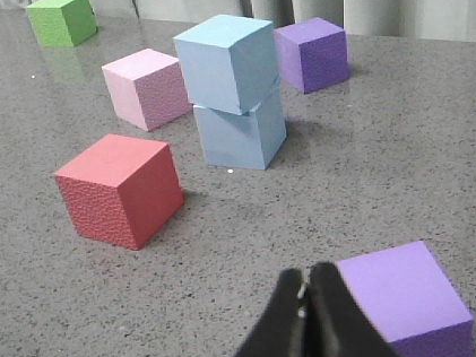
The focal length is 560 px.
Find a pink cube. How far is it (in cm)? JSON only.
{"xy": [145, 84], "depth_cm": 56.1}
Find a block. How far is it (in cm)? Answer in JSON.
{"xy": [120, 189], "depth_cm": 39.7}
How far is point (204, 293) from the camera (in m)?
0.381
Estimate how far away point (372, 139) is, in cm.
52.9
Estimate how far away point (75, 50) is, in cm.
81.1
